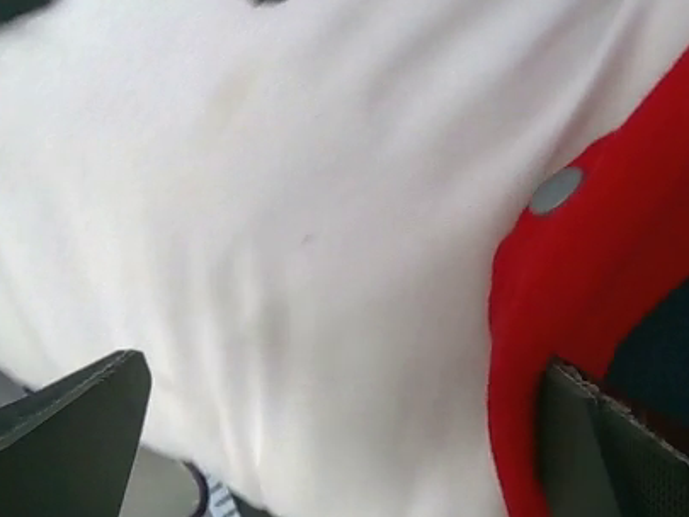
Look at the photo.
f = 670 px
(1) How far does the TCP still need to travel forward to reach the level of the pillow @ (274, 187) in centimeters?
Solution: 3.7cm.
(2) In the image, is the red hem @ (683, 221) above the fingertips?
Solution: Yes.
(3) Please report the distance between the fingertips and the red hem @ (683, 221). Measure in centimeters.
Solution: 7.8cm.
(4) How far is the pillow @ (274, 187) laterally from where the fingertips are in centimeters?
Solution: Left by 1.4cm.
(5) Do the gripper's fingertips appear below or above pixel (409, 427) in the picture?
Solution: Above.
